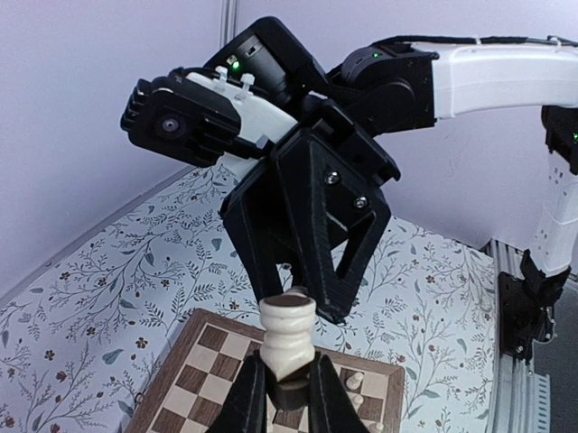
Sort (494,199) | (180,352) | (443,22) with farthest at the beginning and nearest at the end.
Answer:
(494,199)
(443,22)
(180,352)

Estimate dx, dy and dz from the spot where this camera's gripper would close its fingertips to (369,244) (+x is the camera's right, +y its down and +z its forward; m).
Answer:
(0.041, -0.036, 0.055)

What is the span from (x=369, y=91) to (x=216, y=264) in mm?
375

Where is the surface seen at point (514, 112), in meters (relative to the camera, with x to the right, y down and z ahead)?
(0.444, -0.194, 0.466)

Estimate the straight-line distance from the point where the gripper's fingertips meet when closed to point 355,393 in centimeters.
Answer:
28.2

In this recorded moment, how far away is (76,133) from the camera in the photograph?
426 mm

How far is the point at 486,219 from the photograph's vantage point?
604 mm

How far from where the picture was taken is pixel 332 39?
56.5 cm

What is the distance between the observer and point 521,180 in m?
0.52

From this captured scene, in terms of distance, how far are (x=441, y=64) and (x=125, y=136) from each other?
1.797 feet

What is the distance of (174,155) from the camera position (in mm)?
145

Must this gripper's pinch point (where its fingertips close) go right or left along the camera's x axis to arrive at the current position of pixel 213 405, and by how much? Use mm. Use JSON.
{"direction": "left", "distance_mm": 80}

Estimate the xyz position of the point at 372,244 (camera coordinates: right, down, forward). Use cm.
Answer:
(4.3, 1.7, 15.0)

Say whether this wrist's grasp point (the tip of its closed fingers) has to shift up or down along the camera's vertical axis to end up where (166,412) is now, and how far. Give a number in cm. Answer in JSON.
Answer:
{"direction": "down", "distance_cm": 16.6}

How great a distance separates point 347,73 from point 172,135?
138mm

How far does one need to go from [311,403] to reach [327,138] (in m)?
0.13

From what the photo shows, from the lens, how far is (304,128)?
0.522 ft

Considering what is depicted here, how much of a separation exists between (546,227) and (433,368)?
0.25 meters

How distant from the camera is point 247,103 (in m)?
0.16

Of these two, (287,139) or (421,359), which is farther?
(421,359)

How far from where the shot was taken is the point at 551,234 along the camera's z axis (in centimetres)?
30.7

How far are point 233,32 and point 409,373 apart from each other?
0.77 m

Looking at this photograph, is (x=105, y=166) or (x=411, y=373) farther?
(x=105, y=166)

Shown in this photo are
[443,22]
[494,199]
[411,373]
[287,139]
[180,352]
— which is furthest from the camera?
[494,199]

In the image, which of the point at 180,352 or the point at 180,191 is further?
the point at 180,191

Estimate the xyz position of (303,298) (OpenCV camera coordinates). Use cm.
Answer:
(0.5, 2.6, 8.9)

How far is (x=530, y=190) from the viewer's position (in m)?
0.52
